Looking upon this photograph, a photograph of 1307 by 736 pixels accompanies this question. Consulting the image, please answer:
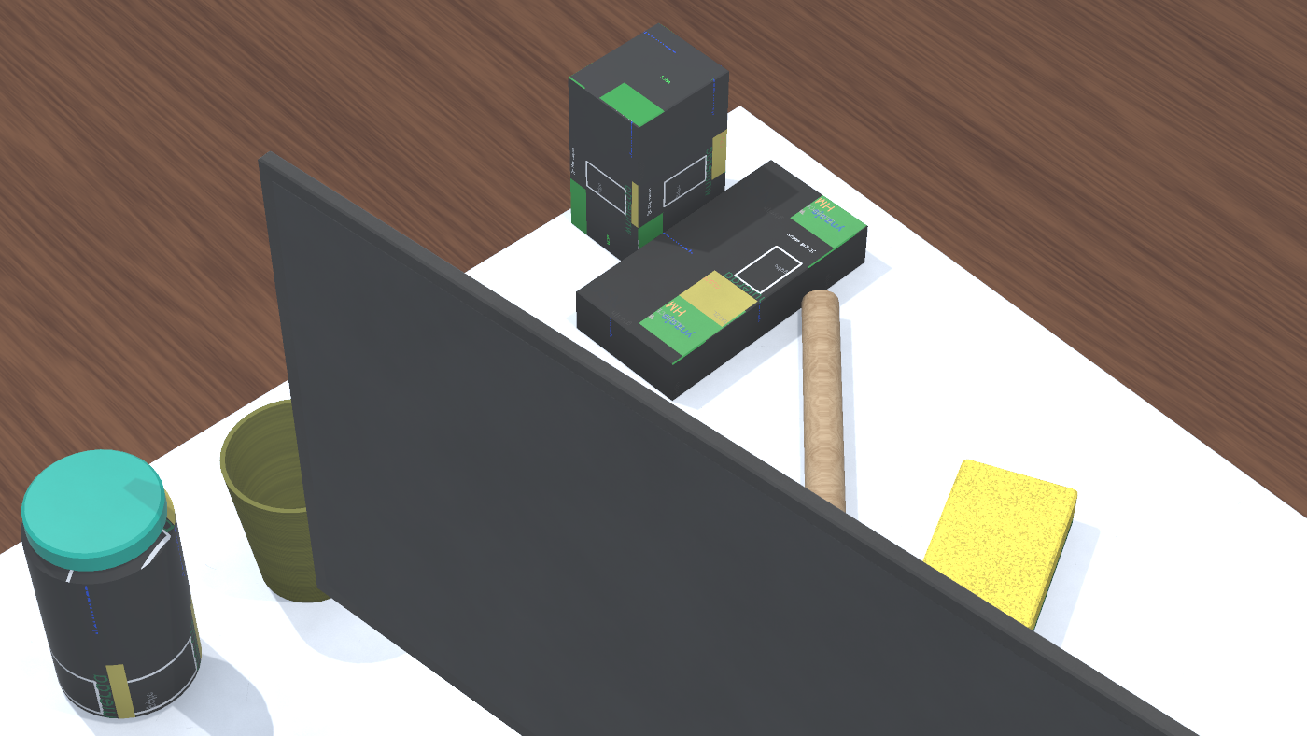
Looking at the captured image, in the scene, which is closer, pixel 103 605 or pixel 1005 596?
pixel 103 605

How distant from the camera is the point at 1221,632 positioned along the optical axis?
158.9 centimetres

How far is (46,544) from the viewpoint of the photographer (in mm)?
1436

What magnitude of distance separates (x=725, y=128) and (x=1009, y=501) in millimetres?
329

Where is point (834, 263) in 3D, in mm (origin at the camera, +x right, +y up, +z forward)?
(120, 69, 1768)

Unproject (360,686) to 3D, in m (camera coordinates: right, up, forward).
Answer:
(-0.171, -0.187, 1.558)

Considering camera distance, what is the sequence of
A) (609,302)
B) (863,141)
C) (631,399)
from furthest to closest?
(863,141), (609,302), (631,399)

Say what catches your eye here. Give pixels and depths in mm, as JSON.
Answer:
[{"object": "jar", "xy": [111, 583], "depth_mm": 1445}]

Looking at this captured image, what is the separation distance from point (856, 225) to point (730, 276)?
0.097m

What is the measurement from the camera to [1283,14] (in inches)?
123.43

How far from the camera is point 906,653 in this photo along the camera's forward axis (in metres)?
1.102

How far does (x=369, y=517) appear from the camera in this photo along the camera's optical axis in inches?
53.82

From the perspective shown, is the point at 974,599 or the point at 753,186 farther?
the point at 753,186

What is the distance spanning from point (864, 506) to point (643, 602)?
449 mm

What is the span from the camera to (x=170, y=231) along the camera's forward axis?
2.874m

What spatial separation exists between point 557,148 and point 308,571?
57.05 inches

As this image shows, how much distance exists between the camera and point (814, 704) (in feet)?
3.856

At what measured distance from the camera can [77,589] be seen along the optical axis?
1.447 meters
